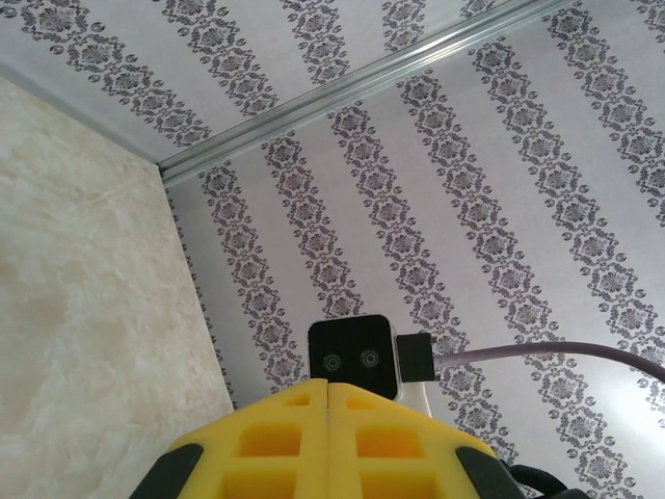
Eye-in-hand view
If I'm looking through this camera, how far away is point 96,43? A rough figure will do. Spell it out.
Forty-eight centimetres.
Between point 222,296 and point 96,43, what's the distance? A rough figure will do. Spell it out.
Forty-two centimetres.
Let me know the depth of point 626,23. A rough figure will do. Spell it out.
Sixty-seven centimetres.
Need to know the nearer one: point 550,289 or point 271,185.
Point 550,289.
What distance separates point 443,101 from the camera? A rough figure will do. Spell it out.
Seventy-one centimetres.
